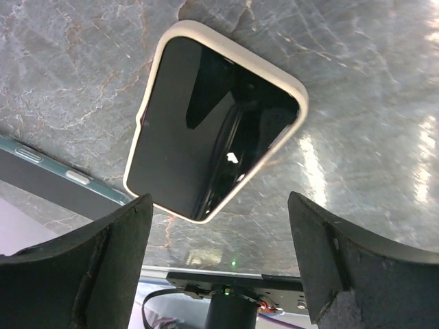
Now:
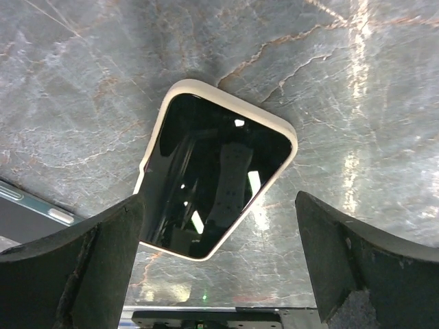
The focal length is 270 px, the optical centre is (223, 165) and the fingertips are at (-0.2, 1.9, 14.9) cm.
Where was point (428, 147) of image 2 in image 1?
out of view
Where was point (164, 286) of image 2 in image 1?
[189, 249]
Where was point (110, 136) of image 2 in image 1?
[94, 92]
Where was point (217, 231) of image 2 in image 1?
[219, 192]
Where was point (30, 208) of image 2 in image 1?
[50, 170]
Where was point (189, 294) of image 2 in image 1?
[214, 258]
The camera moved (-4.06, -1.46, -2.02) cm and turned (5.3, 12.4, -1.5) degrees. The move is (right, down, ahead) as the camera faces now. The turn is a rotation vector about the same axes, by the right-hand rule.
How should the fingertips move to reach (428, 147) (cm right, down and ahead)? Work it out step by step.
Match in image 1: out of view, so can't triangulate
Depth by eye ≈ 14.8 cm
Right of the camera ≈ 11.4 cm
Down from the camera ≈ -1.0 cm
From the fingertips = (right, down, depth) − fingertips = (11.4, -1.0, 14.8) − (-0.2, 1.9, 14.9) = (11.6, -2.9, -0.1) cm
If I closed now, would that point be between the fingertips? no
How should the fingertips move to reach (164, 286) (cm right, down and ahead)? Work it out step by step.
Match in image 1: (189, 249)
Lens distortion: small
Corrected for the turn = (189, 249) rotated by (-5.3, -12.4, 1.5) degrees = (122, 281)
Parallax in x = 122 − 164 = -42 px
Pixels from centre = 122 − 223 = -101 px
Depth = (focal length × move right − pixels from centre × move ahead) ÷ parallax = (270 × (-4.06) − (-101) × (-2.02)) ÷ (-42) = (-1096.2 − 204.02) ÷ (-42) = -1300.22 ÷ (-42) = 31.0 cm
Right of the camera = (x − centre x) × depth ÷ focal length = (164 − 223) × 31.0 ÷ 270 = -6.8 cm
Down from the camera = (y − centre y) × depth ÷ focal length = (286 − 165) × 31.0 ÷ 270 = 13.9 cm
From the fingertips = (right, down, depth) − fingertips = (-6.8, 13.9, 31.0) − (-0.2, 1.9, 14.9) = (-6.6, 12.0, 16.1) cm
If I closed now, would that point be between the fingertips? no
